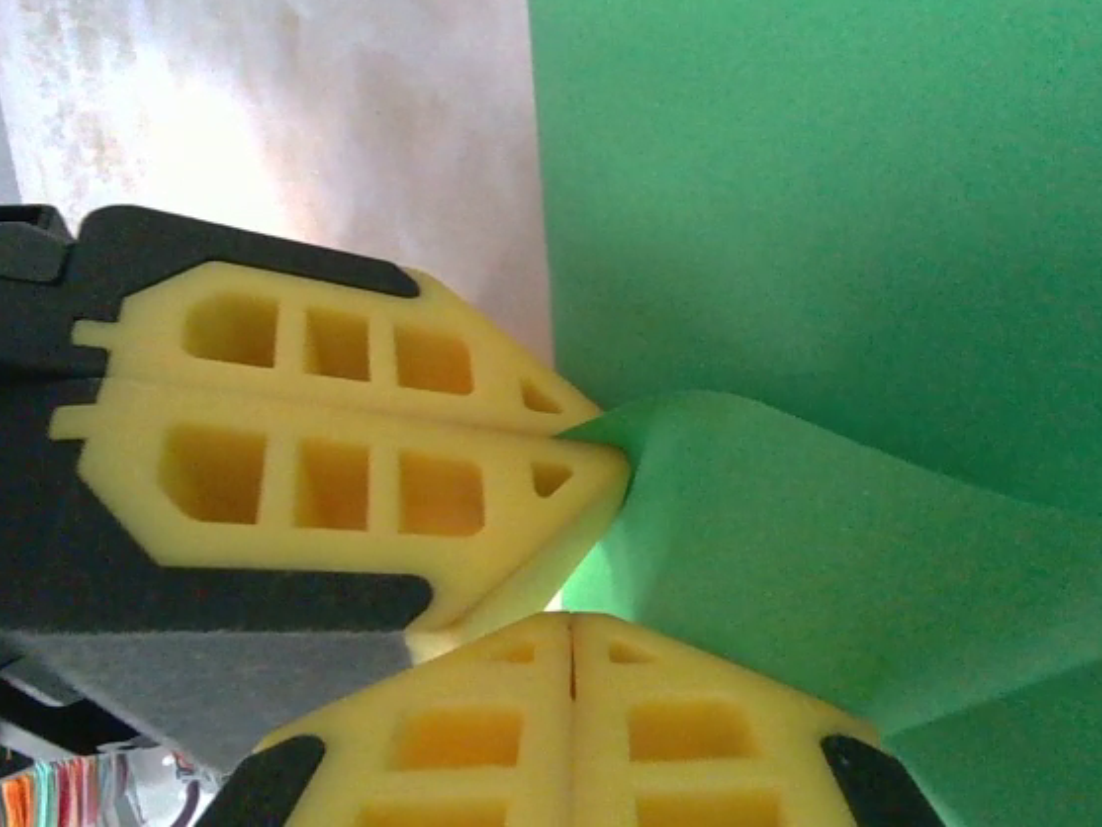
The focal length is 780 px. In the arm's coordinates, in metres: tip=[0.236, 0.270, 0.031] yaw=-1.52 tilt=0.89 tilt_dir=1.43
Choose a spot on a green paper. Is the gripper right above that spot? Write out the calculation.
Green paper: pixel (869, 139)
Spot straight below the gripper: (636, 618)
Gap right in the picture ≈ 0.020 m
Gap up in the picture ≈ 0.060 m
Picture right, in the arm's axes = (cos(yaw), sin(yaw)) = (cos(-1.52), sin(-1.52)) = (0.051, -0.999)
Picture up, in the arm's axes = (-sin(yaw), cos(yaw)) = (0.999, 0.051)
Move = gap right × picture right + gap up × picture up = 0.020 × (0.051, -0.999) + 0.060 × (0.999, 0.051) = (0.061, -0.017) m
Goal = tip + move = (0.236, 0.270) + (0.061, -0.017) = (0.297, 0.253) m
Length of the move = √(0.061² + (-0.017)²) = 0.063 m
Lined up (within 0.02 m)? 0.063 ≥ 0.02, so no
